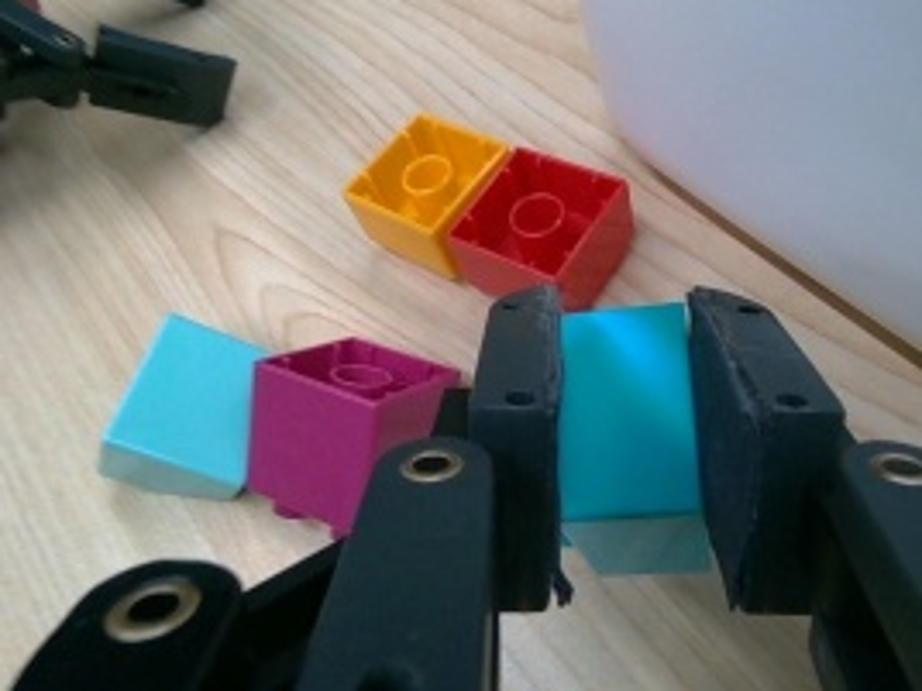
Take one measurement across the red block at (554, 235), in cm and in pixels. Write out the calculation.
True span ≈ 3.8 cm
Opposite edges: (468, 209), (623, 256)
Span in pixels = √((623 - 468)² + (256 - 209)²) = 162 px
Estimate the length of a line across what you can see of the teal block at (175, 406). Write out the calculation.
True span ≈ 2.5 cm
Opposite edges: (130, 391), (247, 430)
Span in pixels = √((247 - 130)² + (430 - 391)²) = 123 px
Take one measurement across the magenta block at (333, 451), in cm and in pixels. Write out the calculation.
True span ≈ 4.1 cm
Opposite edges: (313, 517), (367, 342)
Span in pixels = √((367 - 313)² + (517 - 342)²) = 183 px
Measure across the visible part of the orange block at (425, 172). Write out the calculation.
True span ≈ 3.6 cm
Opposite edges: (395, 249), (446, 121)
Span in pixels = √((446 - 395)² + (249 - 121)²) = 138 px
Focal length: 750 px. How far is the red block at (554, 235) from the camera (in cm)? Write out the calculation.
Distance from the camera = focal length · true span / span in pixels = 750 · 3.8 / 162 = 17.6 cm
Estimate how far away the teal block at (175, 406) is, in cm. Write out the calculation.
Distance from the camera = focal length · true span / span in pixels = 750 · 2.5 / 123 = 15.2 cm
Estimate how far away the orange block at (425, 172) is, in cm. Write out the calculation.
Distance from the camera = focal length · true span / span in pixels = 750 · 3.6 / 138 = 19.6 cm
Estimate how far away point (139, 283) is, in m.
0.217
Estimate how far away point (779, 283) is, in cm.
17.5
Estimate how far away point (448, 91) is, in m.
0.237
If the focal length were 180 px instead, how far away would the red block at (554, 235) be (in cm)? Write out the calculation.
Distance from the camera = focal length · true span / span in pixels = 180 · 3.8 / 162 = 4.2 cm
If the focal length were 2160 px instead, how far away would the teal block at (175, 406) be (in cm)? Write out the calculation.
Distance from the camera = focal length · true span / span in pixels = 2160 · 2.5 / 123 = 43.9 cm
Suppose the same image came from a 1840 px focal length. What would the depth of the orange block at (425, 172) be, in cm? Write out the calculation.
Distance from the camera = focal length · true span / span in pixels = 1840 · 3.6 / 138 = 48.0 cm
